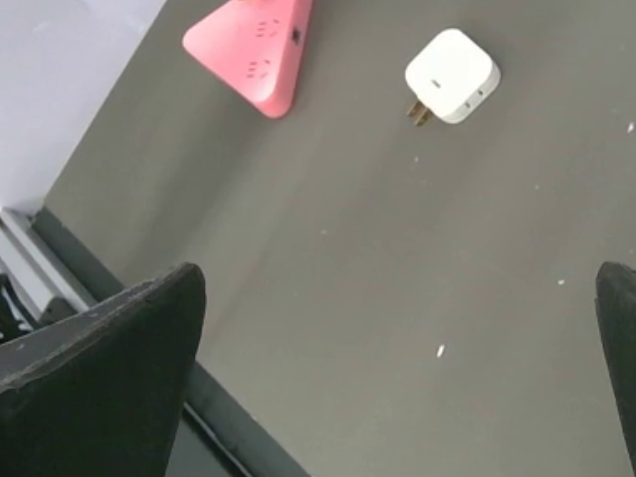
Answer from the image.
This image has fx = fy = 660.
Question: Horizontally, is the white adapter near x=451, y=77 to the left or right of the gripper in the frame?
Answer: right

Question: Does a 0.6 m forward stroke of the gripper leave the fingertips short of the white adapter?
Answer: no

